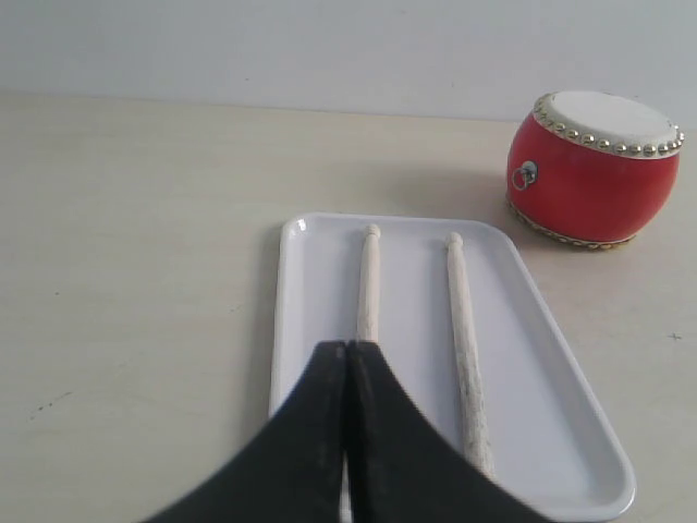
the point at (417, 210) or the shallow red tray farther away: Not in this picture
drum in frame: Yes
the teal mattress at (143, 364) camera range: No teal mattress in this image
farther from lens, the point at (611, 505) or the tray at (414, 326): The tray at (414, 326)
